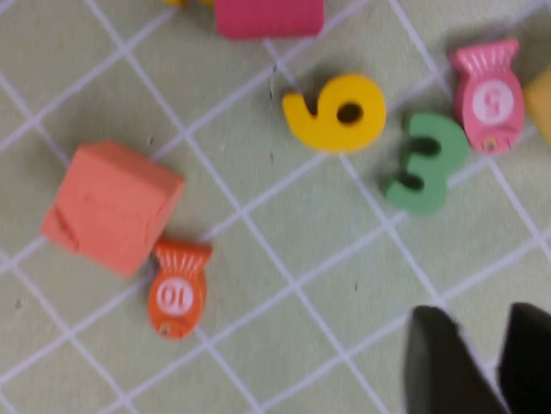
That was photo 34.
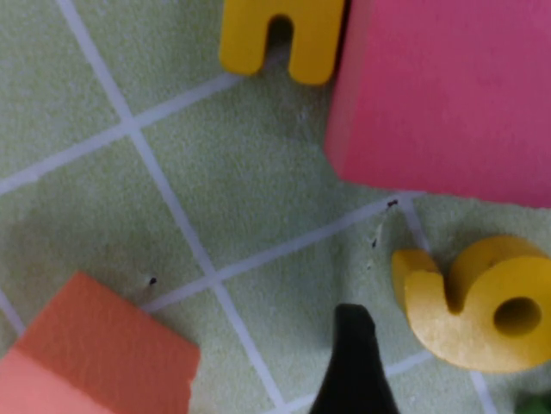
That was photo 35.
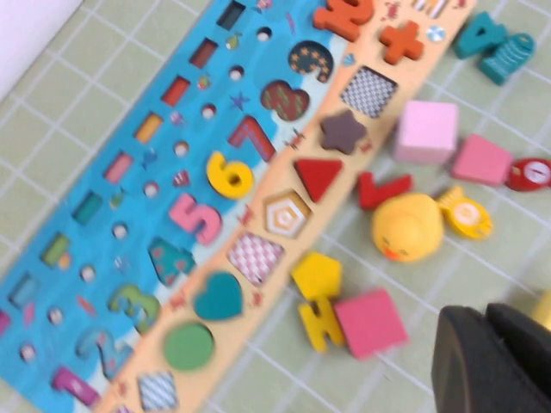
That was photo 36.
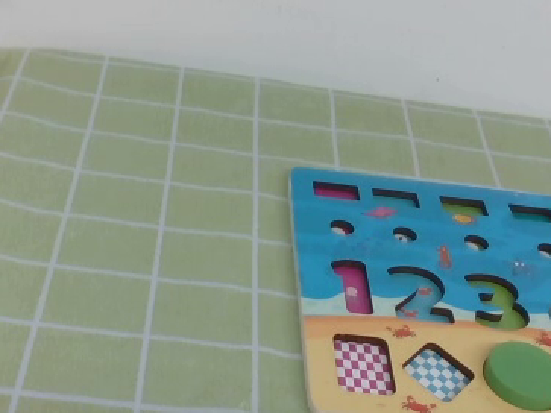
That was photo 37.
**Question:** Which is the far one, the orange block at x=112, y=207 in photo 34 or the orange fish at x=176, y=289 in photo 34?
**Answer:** orange fish

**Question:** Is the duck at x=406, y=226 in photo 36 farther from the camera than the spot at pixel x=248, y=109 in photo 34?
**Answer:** yes

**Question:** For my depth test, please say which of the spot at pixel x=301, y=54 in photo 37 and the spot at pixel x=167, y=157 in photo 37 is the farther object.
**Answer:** spot at pixel x=301, y=54 in photo 37

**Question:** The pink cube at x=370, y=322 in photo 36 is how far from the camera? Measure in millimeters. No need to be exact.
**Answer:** 337

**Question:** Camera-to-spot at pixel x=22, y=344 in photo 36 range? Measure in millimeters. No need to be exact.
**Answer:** 390

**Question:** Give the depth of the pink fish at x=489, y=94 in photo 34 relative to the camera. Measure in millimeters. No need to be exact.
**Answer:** 200

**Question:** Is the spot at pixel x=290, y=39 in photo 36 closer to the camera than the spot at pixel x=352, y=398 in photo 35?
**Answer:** no

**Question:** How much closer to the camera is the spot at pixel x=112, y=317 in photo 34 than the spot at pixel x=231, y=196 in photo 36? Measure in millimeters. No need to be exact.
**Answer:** 165

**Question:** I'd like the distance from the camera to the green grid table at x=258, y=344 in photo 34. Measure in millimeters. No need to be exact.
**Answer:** 234

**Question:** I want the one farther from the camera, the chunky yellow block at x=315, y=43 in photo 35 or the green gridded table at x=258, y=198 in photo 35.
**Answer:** green gridded table

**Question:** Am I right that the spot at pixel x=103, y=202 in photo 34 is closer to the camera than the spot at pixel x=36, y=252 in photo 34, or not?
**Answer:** yes

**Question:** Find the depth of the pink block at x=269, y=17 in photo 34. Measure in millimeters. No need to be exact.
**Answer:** 173

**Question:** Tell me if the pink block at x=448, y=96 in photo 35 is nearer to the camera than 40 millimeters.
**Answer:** no

